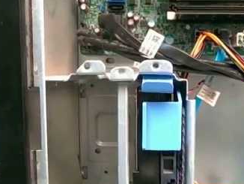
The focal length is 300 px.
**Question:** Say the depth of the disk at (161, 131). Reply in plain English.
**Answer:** 15.8 cm from the camera.

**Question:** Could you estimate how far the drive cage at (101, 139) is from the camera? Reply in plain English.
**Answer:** Somewhere near 32.2 cm.

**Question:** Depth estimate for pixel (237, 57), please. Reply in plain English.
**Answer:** That's 24.0 cm.

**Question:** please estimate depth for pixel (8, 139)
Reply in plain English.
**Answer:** Estimated at 14.9 cm.

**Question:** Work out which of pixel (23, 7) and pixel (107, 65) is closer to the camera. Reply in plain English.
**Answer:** It's pixel (23, 7).

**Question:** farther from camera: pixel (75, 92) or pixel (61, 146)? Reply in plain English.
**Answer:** Pixel (75, 92) is the farther one.

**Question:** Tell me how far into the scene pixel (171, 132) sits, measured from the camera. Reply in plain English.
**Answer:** 15.7 cm, roughly.

